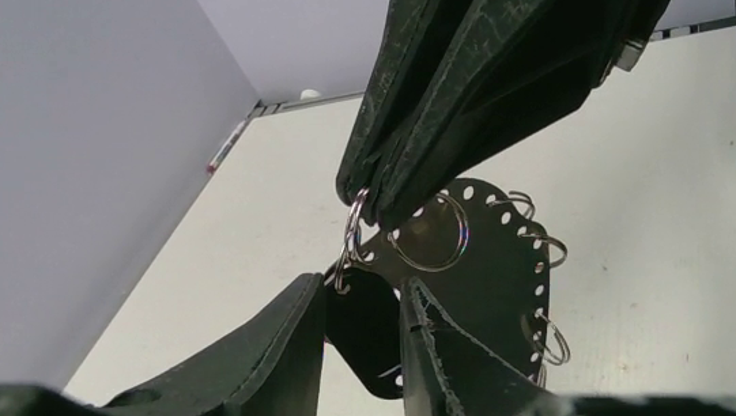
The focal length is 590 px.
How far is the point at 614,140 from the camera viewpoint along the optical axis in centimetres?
58.9

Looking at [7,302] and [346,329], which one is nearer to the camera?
[346,329]

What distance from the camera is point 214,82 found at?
987 mm

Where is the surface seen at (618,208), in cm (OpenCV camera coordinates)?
(22.5, 0.1, 52.3)

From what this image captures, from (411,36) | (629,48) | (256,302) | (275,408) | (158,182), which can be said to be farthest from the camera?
(158,182)

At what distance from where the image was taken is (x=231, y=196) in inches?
32.94

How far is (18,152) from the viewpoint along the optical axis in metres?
0.696

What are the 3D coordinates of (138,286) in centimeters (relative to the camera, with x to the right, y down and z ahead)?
(-30.1, 10.3, 77.3)

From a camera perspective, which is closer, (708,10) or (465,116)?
(465,116)

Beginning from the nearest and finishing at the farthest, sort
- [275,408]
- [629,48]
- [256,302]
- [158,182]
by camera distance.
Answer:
1. [275,408]
2. [629,48]
3. [256,302]
4. [158,182]

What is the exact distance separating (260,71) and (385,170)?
3.025ft

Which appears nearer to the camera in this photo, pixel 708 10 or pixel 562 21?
pixel 562 21

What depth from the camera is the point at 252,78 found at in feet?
3.416

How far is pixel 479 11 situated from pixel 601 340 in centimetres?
36.9

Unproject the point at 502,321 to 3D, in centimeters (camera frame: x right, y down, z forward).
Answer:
(3.8, 3.2, 16.7)

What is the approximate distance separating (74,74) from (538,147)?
58.6 cm

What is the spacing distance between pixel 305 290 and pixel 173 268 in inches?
27.05

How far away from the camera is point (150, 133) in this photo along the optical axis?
34.12 inches

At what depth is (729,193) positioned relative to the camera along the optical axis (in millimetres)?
485

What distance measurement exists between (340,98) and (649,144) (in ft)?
1.629

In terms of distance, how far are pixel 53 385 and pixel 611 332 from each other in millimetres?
636

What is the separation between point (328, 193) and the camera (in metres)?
0.737

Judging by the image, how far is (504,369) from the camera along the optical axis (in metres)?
0.086
